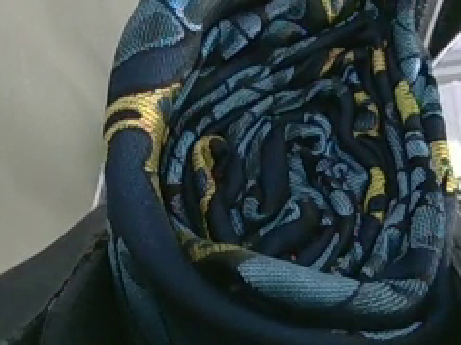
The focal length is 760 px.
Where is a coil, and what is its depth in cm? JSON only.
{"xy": [281, 202], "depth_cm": 10.5}
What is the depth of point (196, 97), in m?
0.11
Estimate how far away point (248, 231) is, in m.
0.10
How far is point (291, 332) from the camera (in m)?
0.09
